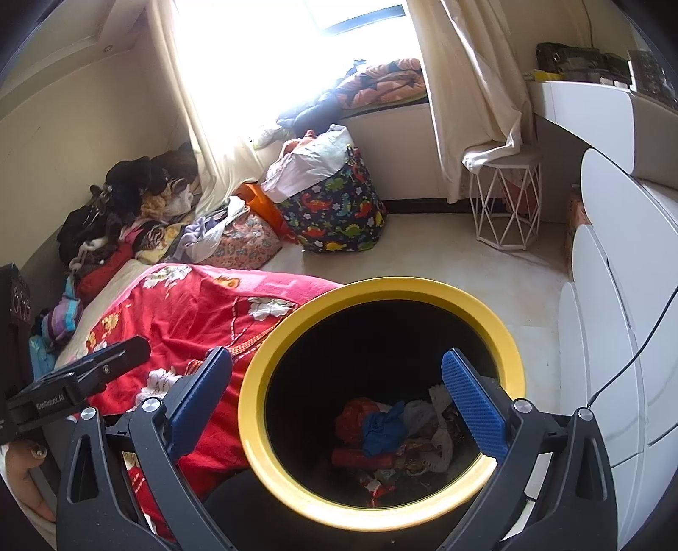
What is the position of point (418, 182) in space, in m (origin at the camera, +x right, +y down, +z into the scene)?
(0.451, -0.536, 1.335)

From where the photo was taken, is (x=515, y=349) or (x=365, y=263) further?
(x=365, y=263)

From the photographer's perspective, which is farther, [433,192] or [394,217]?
[394,217]

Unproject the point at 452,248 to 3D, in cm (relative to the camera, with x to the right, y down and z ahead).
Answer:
(54.4, -14.0, 114.1)

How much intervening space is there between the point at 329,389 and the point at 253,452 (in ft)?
0.563

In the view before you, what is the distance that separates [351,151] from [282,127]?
0.677 meters

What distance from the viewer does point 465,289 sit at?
3.063 feet

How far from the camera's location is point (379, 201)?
4.518ft

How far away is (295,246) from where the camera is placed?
1.664 meters

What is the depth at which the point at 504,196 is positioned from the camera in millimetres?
1141

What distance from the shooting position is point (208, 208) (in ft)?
5.295

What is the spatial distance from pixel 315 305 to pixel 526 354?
2.337 ft

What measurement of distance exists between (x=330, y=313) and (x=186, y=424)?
254 millimetres

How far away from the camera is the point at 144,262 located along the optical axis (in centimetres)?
138.4

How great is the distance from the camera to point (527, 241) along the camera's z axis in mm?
953

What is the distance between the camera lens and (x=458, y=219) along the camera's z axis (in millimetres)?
1292

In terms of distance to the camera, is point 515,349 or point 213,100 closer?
point 515,349

